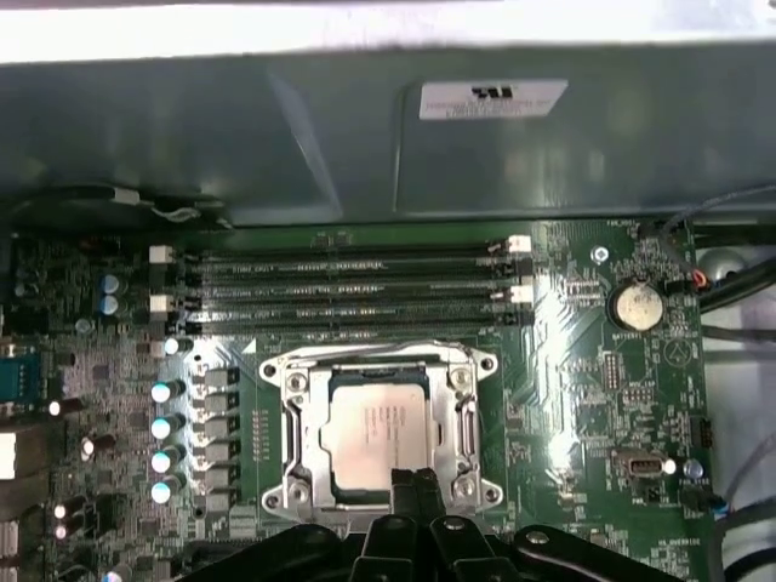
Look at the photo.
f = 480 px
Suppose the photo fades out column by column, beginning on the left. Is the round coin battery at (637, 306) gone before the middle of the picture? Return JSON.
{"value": "no"}

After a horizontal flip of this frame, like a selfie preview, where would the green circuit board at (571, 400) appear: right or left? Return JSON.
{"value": "left"}

